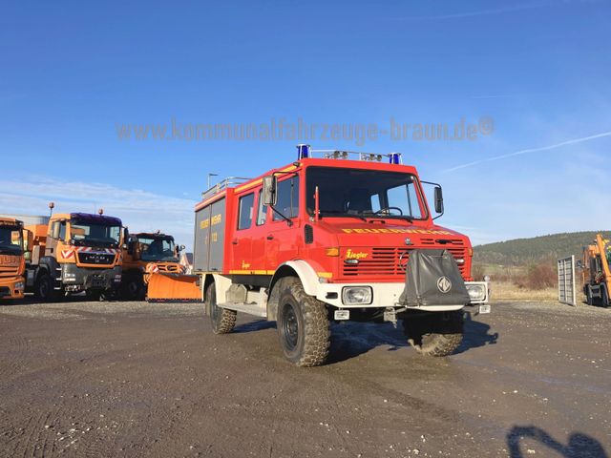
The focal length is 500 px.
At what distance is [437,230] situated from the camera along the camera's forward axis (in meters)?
6.80

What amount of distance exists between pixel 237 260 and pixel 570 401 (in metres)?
5.46

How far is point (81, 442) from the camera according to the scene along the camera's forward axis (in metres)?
3.75

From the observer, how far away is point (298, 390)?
533 cm

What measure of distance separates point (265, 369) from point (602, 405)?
3700mm

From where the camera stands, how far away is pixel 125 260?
62.8ft

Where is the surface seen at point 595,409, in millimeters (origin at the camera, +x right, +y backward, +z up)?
(2745, -4777, -1714)

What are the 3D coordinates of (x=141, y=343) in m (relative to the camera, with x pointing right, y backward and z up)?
(-2.71, -8.34, -1.90)

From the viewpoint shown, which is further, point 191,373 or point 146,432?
point 191,373

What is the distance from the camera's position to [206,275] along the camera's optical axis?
1035 centimetres

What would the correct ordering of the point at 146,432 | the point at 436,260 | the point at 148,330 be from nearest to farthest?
1. the point at 146,432
2. the point at 436,260
3. the point at 148,330

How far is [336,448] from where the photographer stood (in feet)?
12.1

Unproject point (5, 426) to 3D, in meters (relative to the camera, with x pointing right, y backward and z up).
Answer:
(-2.41, -4.05, -1.59)

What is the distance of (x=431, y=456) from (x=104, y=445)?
7.75 ft

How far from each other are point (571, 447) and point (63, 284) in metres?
16.1

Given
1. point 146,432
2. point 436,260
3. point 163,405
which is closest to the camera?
point 146,432

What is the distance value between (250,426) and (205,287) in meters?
6.55

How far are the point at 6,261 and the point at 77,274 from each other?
7.05 ft

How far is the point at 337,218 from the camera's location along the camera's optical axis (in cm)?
671

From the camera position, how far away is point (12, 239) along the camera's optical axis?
15516mm

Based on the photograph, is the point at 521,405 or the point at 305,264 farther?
the point at 305,264

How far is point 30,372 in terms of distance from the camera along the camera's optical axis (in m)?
6.03

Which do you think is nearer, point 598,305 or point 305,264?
point 305,264
